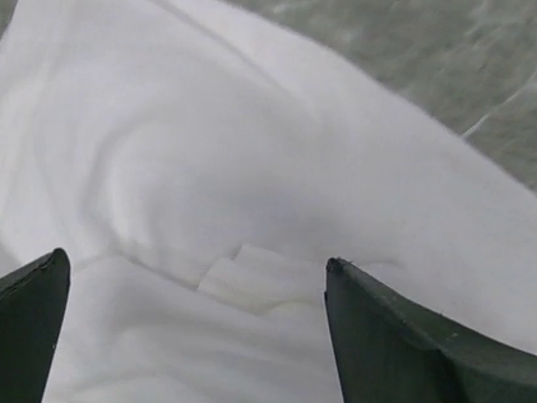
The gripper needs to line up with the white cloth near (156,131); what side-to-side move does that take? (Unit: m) Estimate: 0.021 meters left.
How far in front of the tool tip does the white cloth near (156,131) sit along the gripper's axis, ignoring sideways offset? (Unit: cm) The white cloth near (156,131) is 8.4 centimeters ahead.
